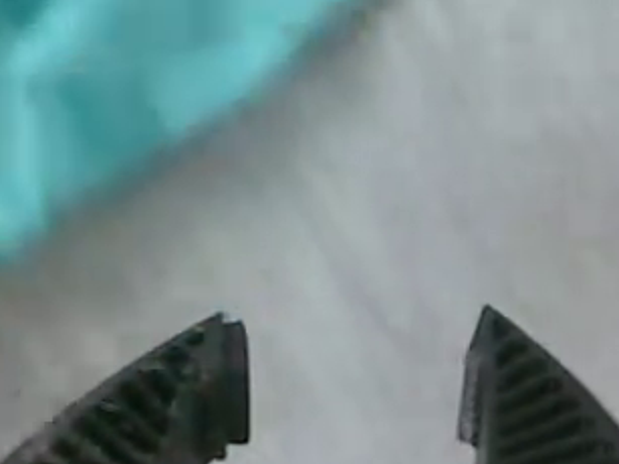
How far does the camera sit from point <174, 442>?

Roughly 0.108 metres.

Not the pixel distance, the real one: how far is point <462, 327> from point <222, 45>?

Roughly 0.081 metres.

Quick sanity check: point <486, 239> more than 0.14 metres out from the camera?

Yep.

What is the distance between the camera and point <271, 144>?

Roughly 0.199 metres.

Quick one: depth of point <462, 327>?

Roughly 0.204 metres.

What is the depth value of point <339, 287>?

Roughly 0.203 metres.

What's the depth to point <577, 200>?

Roughly 0.199 metres.

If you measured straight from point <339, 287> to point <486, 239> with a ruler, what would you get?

Roughly 0.034 metres.

